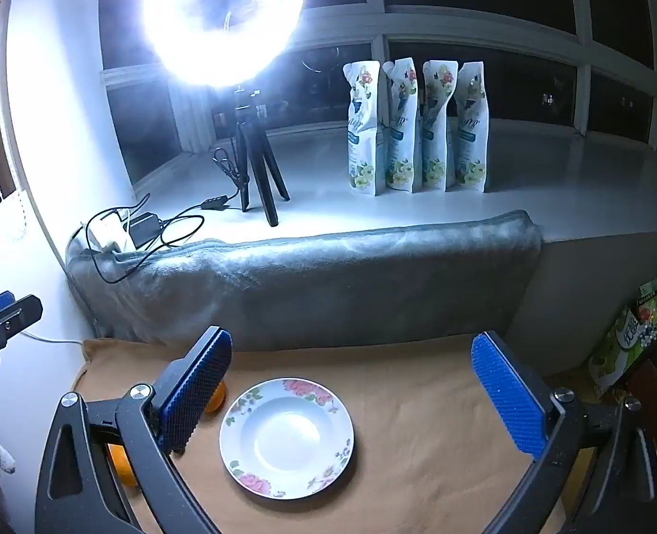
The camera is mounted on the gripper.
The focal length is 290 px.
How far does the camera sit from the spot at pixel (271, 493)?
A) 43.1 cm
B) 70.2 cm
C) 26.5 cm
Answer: C
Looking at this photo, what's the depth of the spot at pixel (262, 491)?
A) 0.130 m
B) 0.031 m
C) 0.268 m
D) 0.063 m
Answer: C
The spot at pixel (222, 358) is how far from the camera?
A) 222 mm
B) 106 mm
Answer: B
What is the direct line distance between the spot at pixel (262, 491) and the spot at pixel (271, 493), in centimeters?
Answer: 1.2 cm.
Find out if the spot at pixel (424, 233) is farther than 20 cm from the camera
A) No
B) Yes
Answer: B
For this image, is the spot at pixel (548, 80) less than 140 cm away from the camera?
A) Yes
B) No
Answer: A
